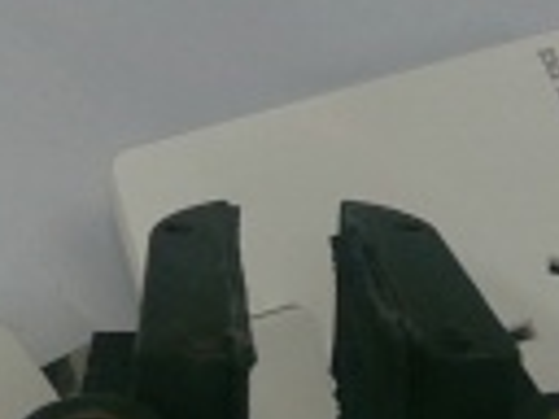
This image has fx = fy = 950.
From the camera's viewpoint, the farther of the spot at pixel (286, 189) and the spot at pixel (2, 390) is the spot at pixel (286, 189).
The real-world distance between the spot at pixel (216, 141) and the spot at pixel (521, 32) is approximately eight centimetres.
Judging by eye, the spot at pixel (456, 150) is sixteen centimetres from the camera.
The camera is separated from the spot at pixel (320, 207) by fifteen centimetres.
Between the spot at pixel (316, 50) and the spot at pixel (216, 141), the more distant from the lens is the spot at pixel (316, 50).
The z-distance from the camera to the spot at pixel (521, 32) is twenty centimetres.
The straight-line distance between the spot at pixel (456, 150) and the spot at pixel (286, 189) is three centimetres.
